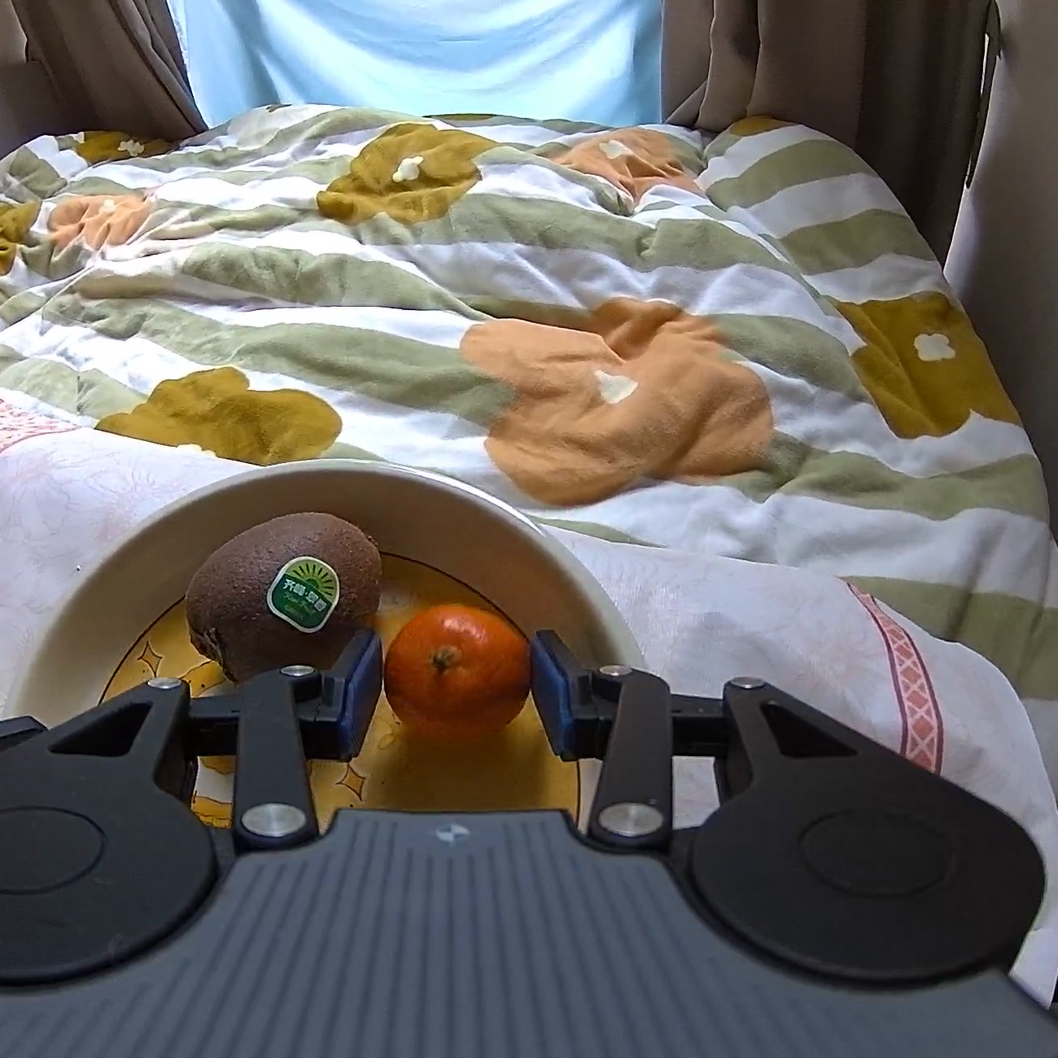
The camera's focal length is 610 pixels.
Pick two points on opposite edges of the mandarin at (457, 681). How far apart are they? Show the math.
Physical size ~ 3.2 cm
Opposite edges: (457, 603), (457, 741)
Size in the image = 741 - 603 = 138 px
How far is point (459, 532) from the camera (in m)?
0.19
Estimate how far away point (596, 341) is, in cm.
55.2
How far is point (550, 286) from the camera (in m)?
0.58
